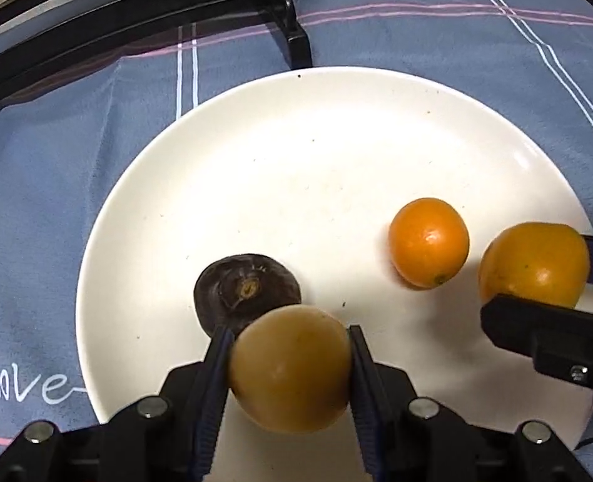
The round goldfish screen at (111, 22) — depth, in mm?
Answer: 254 mm
How far apart are the tan fruit at (291, 369) and the dark wrinkled fruit at (246, 288) in real space, point to point, in mm?
Answer: 68 mm
Please identify which of the dark wrinkled fruit at (246, 288) and the tan fruit at (291, 369) is nearest the camera.
Answer: the tan fruit
What's the range from the camera to the round white plate at (323, 133), in mm?
Answer: 219 mm
